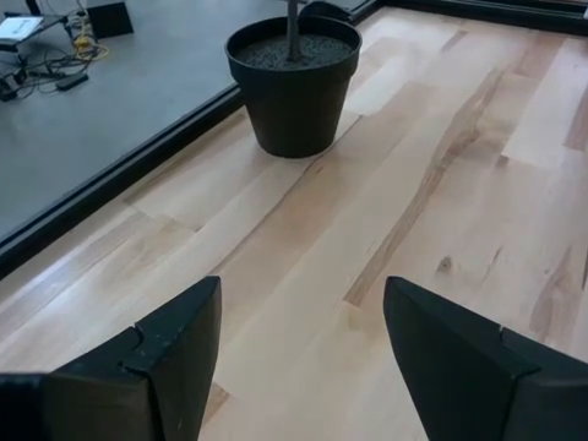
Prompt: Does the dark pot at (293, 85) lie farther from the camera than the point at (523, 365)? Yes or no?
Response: Yes.

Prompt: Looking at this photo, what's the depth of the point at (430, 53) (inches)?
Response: Roughly 21.4 inches from the viewpoint.

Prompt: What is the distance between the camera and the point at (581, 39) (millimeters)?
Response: Roughly 554 millimeters from the viewpoint.

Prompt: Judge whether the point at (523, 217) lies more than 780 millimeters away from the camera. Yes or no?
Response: No.

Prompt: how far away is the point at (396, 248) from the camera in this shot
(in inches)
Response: It's roughly 12.3 inches from the lens.

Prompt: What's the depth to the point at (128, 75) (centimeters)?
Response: Estimated at 245.6 centimeters.

